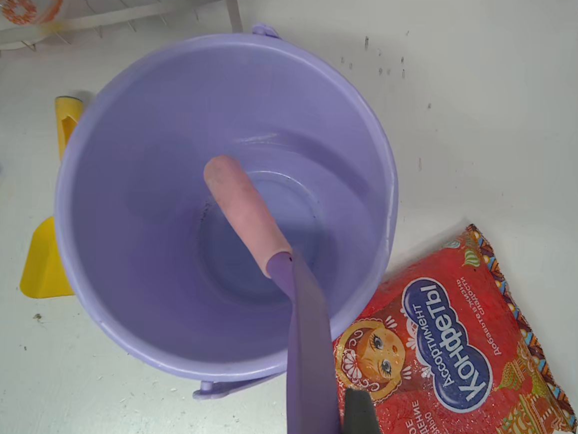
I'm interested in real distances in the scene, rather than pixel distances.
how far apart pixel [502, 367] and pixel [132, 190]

0.375 meters

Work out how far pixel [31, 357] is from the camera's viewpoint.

0.357 meters

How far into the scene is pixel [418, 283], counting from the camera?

0.346 meters

